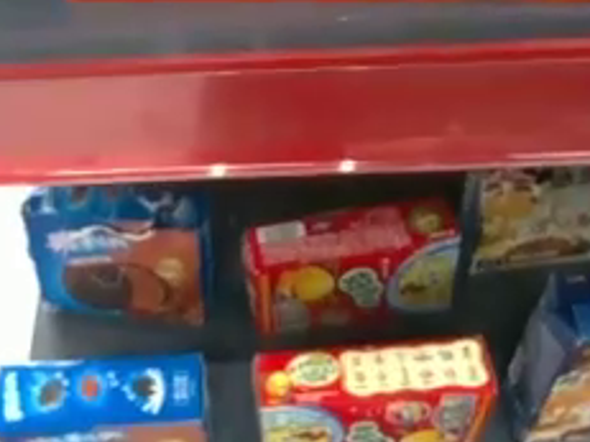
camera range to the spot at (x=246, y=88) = 22.8cm
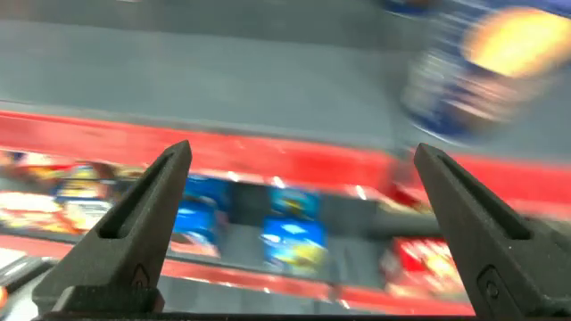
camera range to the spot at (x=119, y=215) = 8.4cm
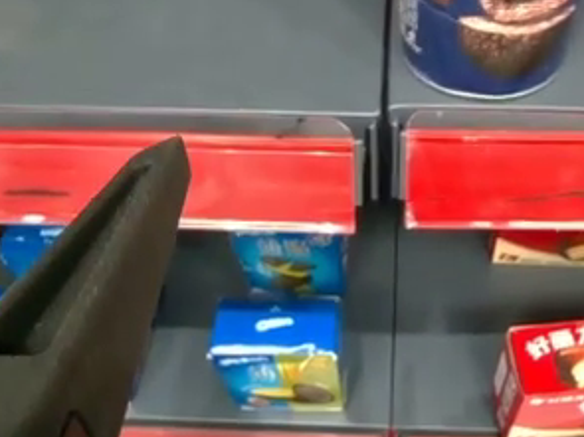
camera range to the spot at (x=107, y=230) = 10.3cm
